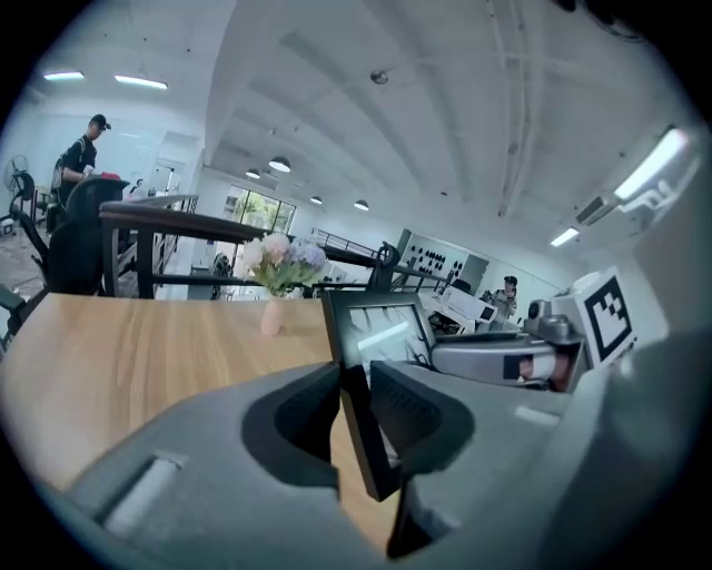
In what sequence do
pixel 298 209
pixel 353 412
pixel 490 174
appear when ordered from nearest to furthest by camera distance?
pixel 353 412 < pixel 490 174 < pixel 298 209

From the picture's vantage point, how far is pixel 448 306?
188.2 cm

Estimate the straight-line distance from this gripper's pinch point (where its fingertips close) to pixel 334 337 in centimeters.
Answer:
2.7

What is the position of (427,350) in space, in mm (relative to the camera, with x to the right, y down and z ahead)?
(66, 63, 141)

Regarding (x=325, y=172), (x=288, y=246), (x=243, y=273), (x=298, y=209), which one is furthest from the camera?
(x=298, y=209)

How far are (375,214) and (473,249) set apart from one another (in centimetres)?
364.9

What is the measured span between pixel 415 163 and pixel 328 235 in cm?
458.0

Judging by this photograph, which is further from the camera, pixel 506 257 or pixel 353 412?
pixel 506 257

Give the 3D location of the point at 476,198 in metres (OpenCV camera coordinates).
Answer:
(3.536, -2.411, 3.996)

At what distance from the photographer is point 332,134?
3.432 metres

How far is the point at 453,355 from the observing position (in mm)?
126

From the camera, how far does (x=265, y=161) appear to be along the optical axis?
16.392 ft

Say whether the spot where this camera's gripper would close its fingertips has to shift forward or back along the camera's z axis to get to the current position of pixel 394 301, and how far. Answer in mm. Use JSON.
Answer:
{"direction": "forward", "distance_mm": 32}

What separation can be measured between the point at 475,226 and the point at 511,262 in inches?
59.26

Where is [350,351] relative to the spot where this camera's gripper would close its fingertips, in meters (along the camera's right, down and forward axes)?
(-0.011, -0.005, 0.001)

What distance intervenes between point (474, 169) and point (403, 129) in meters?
1.811

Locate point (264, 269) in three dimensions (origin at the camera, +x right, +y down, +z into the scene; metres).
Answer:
(-0.229, -0.028, 0.391)

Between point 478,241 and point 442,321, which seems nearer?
point 442,321

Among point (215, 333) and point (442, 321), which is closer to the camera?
point (215, 333)

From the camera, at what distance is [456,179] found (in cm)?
364.2

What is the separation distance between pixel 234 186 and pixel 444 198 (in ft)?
24.100

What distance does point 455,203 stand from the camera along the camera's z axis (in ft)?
15.027

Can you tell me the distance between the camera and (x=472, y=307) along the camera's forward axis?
170.8 centimetres

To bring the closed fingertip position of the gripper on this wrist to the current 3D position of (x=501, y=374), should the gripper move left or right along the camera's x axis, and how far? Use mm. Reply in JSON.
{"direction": "right", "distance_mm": 106}

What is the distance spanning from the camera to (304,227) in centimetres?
719.5

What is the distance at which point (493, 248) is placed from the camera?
4.047m

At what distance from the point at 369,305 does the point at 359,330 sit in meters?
0.021
